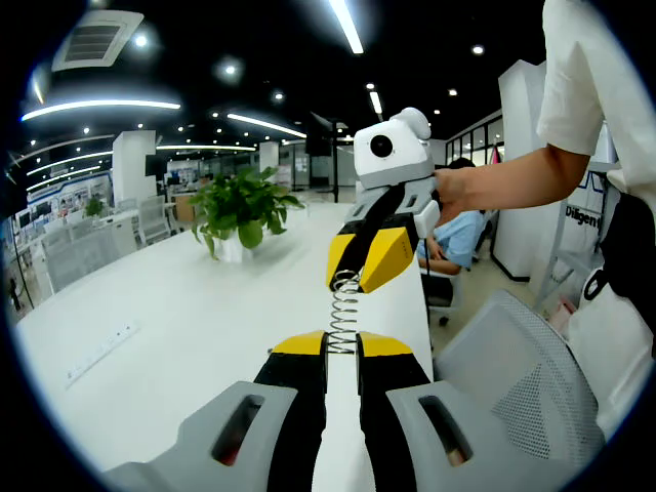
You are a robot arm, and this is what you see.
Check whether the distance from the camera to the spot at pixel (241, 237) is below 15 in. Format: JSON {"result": false}
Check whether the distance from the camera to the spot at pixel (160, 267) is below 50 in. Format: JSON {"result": true}
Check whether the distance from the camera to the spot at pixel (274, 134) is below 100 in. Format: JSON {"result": false}
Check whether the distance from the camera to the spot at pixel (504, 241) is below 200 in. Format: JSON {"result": true}
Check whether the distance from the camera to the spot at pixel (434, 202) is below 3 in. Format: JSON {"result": false}
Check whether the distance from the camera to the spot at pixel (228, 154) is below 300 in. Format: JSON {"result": true}
